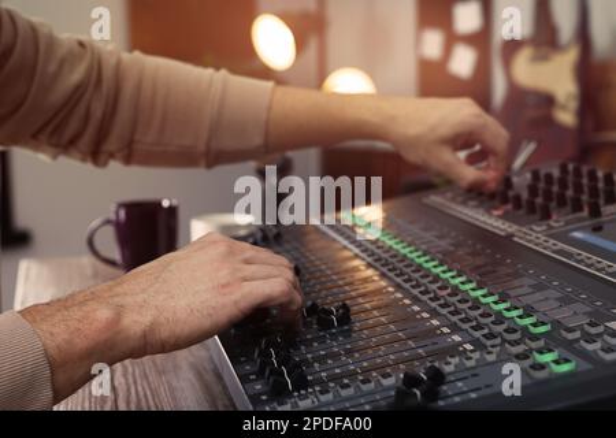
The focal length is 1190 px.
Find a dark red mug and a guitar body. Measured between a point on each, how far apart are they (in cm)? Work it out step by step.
Dark red mug: pixel (138, 232), depth ≈ 176.8 cm
Guitar body: pixel (541, 103), depth ≈ 286.0 cm
Gap in the image plane ≈ 86.6 cm
Depth gap = 286.0 - 176.8 = 109.2 cm
Total distance = sqrt(gap in the image plane^2 + depth gap^2) = sqrt(86.6^2 + 109.2^2) = 139.4 cm
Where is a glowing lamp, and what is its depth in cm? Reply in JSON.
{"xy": [274, 43], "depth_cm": 231.7}
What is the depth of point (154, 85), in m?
1.752
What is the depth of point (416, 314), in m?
1.302
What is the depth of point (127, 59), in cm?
175.8
